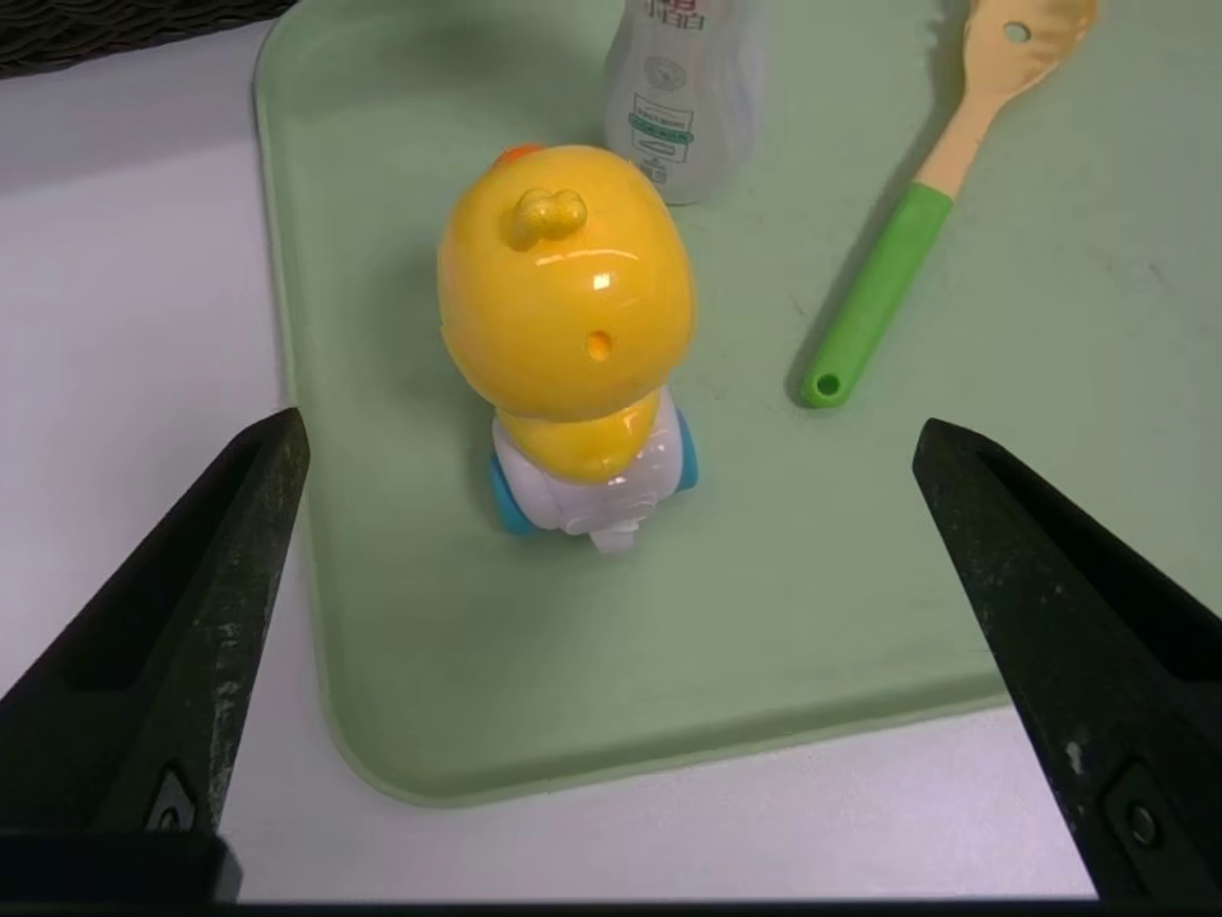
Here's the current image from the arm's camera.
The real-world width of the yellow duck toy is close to 0.044 m.
